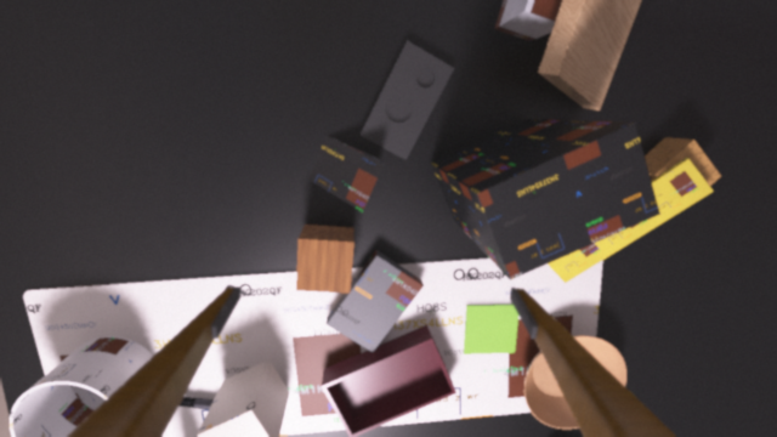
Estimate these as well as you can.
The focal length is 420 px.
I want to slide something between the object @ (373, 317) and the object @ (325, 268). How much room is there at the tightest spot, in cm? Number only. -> 0.7
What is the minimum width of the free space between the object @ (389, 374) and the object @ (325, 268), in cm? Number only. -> 10.0
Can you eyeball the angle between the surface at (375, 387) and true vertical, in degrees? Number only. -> 90
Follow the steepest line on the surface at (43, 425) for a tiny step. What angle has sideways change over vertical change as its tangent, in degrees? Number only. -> 0
